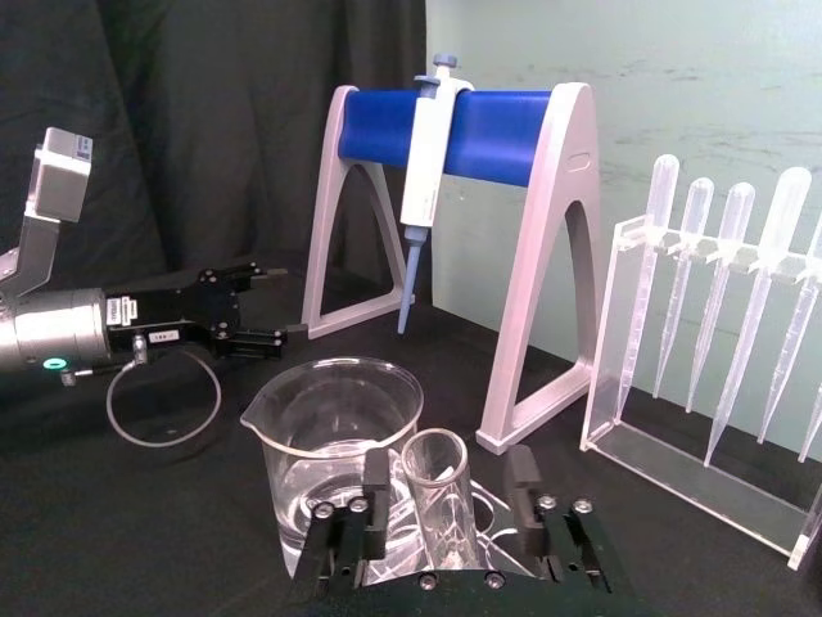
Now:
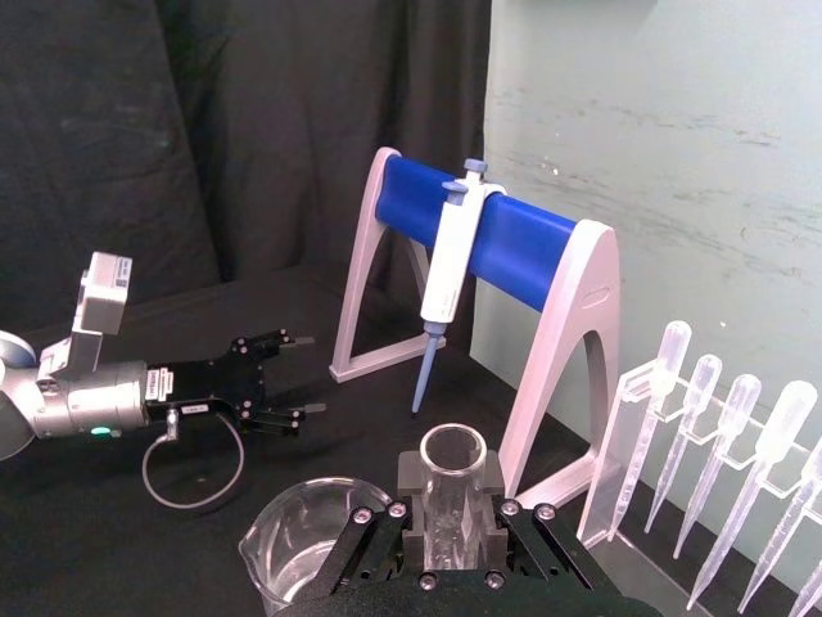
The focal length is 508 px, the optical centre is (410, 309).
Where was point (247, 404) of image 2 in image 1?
[223, 325]
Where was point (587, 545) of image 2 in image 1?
[595, 435]
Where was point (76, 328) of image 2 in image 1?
[29, 212]
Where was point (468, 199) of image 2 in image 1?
[440, 92]
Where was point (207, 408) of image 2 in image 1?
[177, 334]
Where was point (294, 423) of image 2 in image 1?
[277, 341]
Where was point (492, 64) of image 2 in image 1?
[429, 47]
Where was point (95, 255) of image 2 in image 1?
[51, 128]
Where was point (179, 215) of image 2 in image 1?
[120, 196]
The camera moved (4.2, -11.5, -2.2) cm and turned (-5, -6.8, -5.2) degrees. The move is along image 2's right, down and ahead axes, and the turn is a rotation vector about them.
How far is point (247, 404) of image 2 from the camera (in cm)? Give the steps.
Match in image 1: (223, 325)
Lens distortion: small
Corrected for the turn = (223, 325) rotated by (5, 6.8, 5.2) degrees = (290, 267)
Disparity in y = 267 − 404 = -137 px
Pixels from centre = 267 − 309 = -42 px
Depth = (focal length × move down − pixels from centre × move ahead) ÷ disparity = (508 × (-11.5) − (-42) × (-2.2)) ÷ (-137) = (-5842 − 92.4) ÷ (-137) = -5934.4 ÷ (-137) = 43.3 cm
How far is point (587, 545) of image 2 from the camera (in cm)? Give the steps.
Match in image 1: (595, 435)
Lens distortion: small
Corrected for the turn = (595, 435) rotated by (5, 6.8, 5.2) degrees = (651, 413)
Disparity in y = 413 − 545 = -132 px
Pixels from centre = 413 − 309 = 104 px
Depth = (focal length × move down − pixels from centre × move ahead) ÷ disparity = (508 × (-11.5) − 104 × (-2.2)) ÷ (-132) = (-5842 − (-228.8)) ÷ (-132) = -5613.2 ÷ (-132) = 42.5 cm
